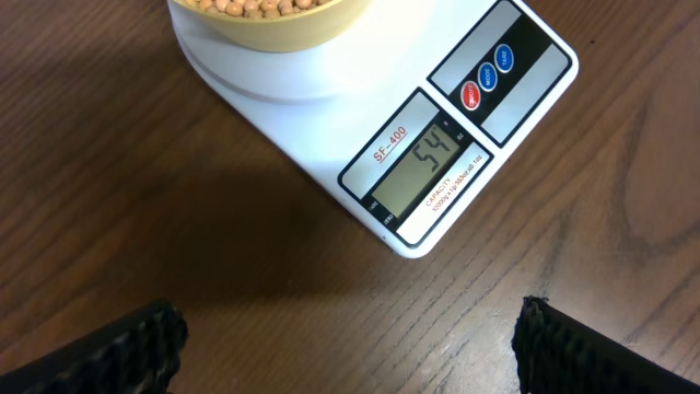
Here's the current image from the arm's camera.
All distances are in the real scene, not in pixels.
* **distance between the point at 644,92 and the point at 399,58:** 15.1cm
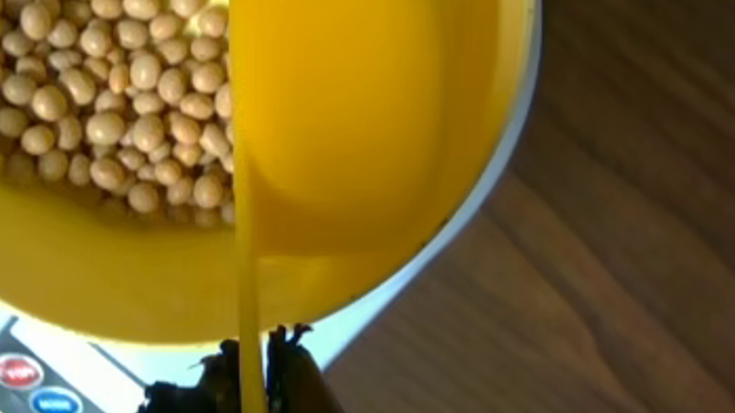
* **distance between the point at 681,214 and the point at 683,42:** 4.9cm
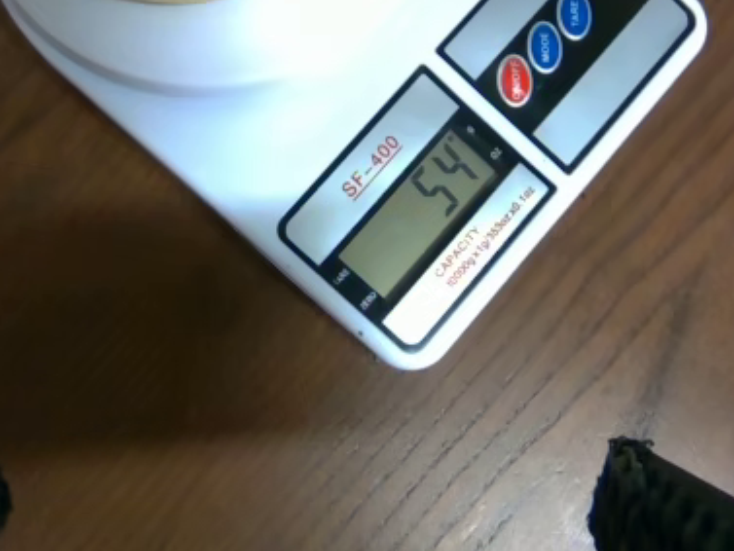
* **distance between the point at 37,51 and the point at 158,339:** 10.6cm
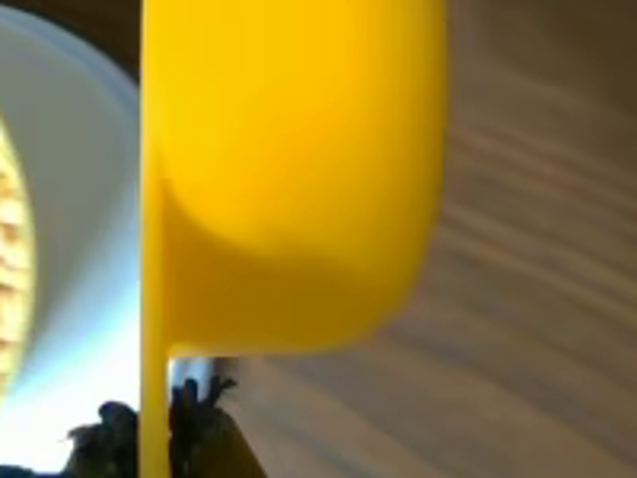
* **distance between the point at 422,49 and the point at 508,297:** 17.9cm
